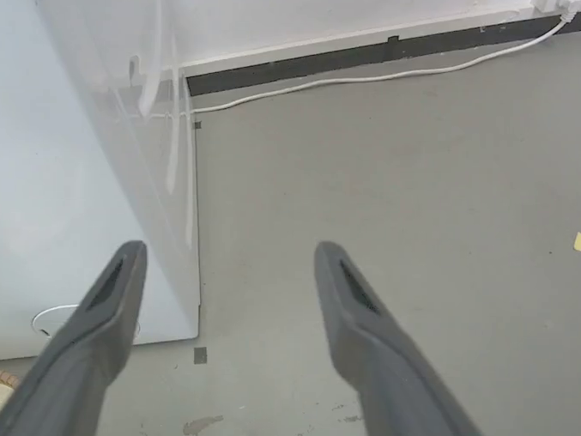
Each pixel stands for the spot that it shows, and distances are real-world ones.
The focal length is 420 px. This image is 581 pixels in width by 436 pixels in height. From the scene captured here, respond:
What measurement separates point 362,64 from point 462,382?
0.589 metres

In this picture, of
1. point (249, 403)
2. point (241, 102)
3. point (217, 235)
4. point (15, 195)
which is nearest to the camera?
point (15, 195)

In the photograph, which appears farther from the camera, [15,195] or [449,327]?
[449,327]

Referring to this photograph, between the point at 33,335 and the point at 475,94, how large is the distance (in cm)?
77.6

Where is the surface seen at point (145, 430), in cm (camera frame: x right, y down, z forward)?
(-16.3, 24.2, 44.9)

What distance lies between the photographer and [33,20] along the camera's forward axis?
18.8cm

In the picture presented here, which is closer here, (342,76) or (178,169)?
(178,169)

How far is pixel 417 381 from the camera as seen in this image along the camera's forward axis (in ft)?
0.251

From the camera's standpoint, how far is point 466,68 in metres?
0.825

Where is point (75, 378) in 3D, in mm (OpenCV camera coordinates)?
(-36, 27, 65)

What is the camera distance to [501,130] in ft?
2.387

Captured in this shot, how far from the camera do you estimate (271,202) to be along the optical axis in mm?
658

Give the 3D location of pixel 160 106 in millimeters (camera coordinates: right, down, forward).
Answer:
(-144, -124, 453)

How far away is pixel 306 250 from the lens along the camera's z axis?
1.966 feet

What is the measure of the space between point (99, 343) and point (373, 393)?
52 millimetres

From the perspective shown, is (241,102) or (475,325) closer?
(475,325)

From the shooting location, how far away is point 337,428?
1.494 ft

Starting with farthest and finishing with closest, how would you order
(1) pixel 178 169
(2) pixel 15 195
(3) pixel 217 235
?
(3) pixel 217 235 → (1) pixel 178 169 → (2) pixel 15 195

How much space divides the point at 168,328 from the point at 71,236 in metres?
0.185

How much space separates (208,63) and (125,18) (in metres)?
0.452

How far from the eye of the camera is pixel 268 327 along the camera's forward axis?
528 millimetres

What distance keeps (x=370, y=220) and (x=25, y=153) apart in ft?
1.571

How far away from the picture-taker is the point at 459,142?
2.345 ft
